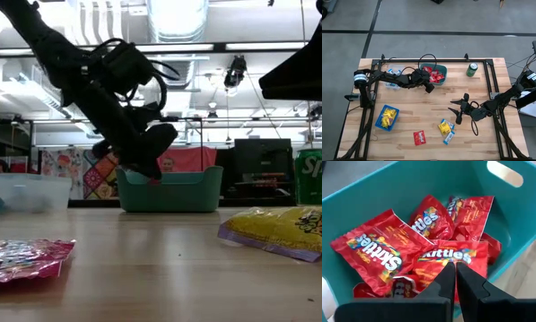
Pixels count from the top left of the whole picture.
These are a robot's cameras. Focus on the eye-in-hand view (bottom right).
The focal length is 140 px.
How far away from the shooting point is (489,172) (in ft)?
0.530

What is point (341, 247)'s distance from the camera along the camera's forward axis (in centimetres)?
14.8

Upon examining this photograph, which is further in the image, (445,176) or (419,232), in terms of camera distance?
(445,176)

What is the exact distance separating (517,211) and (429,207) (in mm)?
102

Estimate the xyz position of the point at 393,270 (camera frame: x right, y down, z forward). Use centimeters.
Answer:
(-3.2, 2.6, 13.3)

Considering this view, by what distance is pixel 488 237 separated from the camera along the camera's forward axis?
156 millimetres

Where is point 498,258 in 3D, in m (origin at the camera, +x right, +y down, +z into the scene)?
(0.081, 0.020, 0.160)

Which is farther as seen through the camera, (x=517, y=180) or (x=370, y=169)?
(x=370, y=169)

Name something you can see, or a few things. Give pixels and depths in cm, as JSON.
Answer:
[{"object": "red packets", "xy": [431, 246], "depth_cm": 14.7}]

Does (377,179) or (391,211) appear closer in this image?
(377,179)

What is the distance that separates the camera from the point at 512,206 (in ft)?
0.512

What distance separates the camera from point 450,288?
2.56 inches

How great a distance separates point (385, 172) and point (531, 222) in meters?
0.156

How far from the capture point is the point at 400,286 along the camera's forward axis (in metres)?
0.130

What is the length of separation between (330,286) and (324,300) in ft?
0.237

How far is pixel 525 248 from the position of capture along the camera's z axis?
11.4cm

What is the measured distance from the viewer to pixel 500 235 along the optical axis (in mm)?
175

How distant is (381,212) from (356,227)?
0.031m
